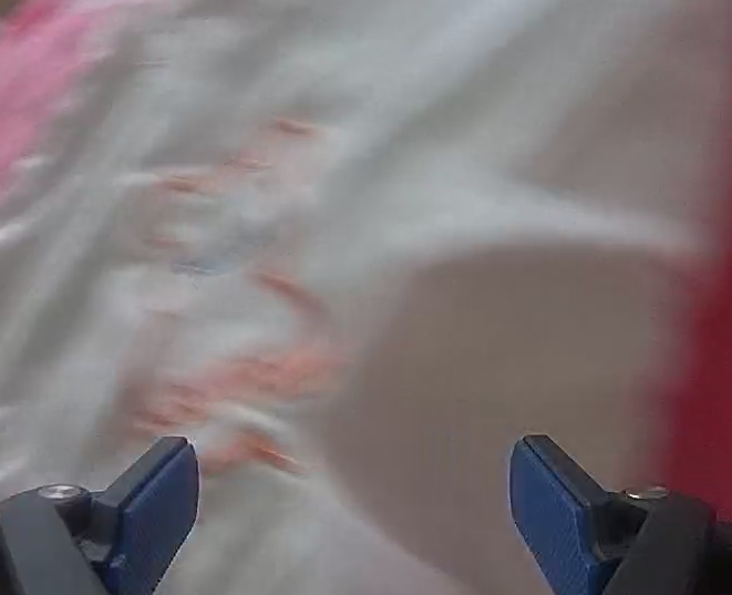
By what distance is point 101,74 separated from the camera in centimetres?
54.5

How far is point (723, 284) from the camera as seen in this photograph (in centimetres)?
22.2

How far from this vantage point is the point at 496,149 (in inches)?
11.39

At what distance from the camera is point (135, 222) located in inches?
17.74

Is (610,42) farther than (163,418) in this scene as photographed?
No

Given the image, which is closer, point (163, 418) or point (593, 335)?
point (593, 335)

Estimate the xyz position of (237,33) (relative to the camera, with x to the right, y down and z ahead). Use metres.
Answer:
(-0.073, -0.148, 0.446)

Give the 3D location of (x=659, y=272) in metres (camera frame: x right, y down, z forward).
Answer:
(0.085, -0.007, 0.230)

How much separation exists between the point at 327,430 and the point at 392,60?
163 millimetres

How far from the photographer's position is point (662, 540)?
84 millimetres

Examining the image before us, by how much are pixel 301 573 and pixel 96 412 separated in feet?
0.59

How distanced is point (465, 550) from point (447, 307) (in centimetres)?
8.2

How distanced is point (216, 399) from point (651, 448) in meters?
0.19

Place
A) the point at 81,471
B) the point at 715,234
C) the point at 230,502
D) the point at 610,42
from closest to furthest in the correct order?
the point at 715,234 < the point at 610,42 < the point at 230,502 < the point at 81,471

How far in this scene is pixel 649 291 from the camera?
0.23m

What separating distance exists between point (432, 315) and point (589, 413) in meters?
0.07

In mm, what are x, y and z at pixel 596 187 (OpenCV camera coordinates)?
(72, -34, 252)

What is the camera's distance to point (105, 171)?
49.6cm

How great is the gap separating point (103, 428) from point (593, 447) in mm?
265

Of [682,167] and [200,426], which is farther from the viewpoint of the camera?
[200,426]

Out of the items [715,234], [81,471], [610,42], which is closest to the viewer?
[715,234]

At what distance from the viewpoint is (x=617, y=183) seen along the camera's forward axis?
246 millimetres

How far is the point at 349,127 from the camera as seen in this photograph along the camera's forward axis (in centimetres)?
35.5
